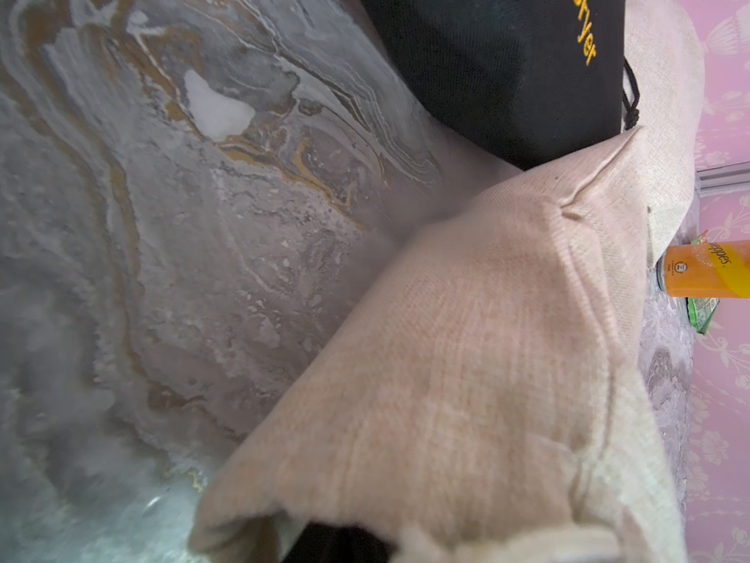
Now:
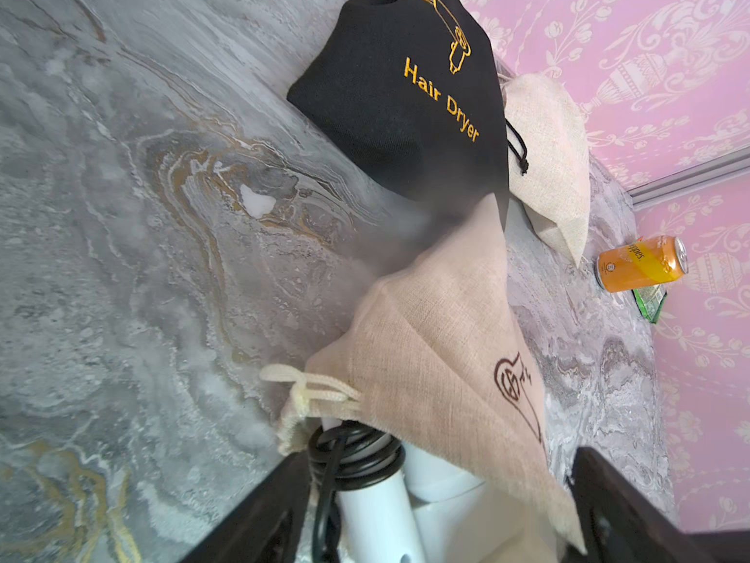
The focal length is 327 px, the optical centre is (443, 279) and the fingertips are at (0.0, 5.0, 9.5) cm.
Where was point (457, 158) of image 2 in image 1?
[562, 89]
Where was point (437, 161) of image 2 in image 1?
[537, 86]
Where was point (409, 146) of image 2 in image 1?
[505, 46]
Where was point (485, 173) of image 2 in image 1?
[593, 118]
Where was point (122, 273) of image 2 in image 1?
out of view
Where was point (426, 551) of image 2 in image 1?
out of view
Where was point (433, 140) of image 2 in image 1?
[543, 42]
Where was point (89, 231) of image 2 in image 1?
out of view
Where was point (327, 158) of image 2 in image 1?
[353, 53]
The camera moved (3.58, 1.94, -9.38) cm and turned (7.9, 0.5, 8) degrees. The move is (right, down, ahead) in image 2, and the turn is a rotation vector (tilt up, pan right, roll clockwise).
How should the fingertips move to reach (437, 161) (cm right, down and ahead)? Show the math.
Same point in image 1: (537, 86)
Lens distortion: small
Corrected for the turn = (537, 86) rotated by (-7.9, -0.5, -8) degrees = (505, 133)
Parallax in x = 505 - 437 = 68 px
Pixels from centre = 505 - 443 = 62 px
Depth = (focal length × move right - pixels from centre × move ahead) / parallax = (327 × 3.58 - 62 × (-9.38)) / 68 = (1170.66 - (-581.56)) / 68 = 1752.22 / 68 = 25.8 cm
Right of the camera ≈ -0.4 cm
Down from the camera ≈ -8.6 cm
Offset = (right, down, depth) - fingertips = (-0.4, -8.6, 25.8) - (0.0, 5.0, 9.5) = (-0.4, -13.6, 16.3) cm
Between the fingers? no
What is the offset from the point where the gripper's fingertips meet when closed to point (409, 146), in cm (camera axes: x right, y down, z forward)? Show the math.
Same point in image 1: (505, 46)
Lens distortion: small
Corrected for the turn = (505, 46) rotated by (-7.9, -0.5, -8) degrees = (470, 103)
Parallax in x = 470 - 409 = 61 px
Pixels from centre = 470 - 443 = 27 px
Depth = (focal length × move right - pixels from centre × move ahead) / parallax = (327 × 3.58 - 27 × (-9.38)) / 61 = (1170.66 - (-253.26)) / 61 = 1423.92 / 61 = 23.3 cm
Right of the camera ≈ -2.4 cm
Down from the camera ≈ -8.9 cm
Offset = (right, down, depth) - fingertips = (-2.4, -8.9, 23.3) - (0.0, 5.0, 9.5) = (-2.4, -13.9, 13.8) cm
Between the fingers? no
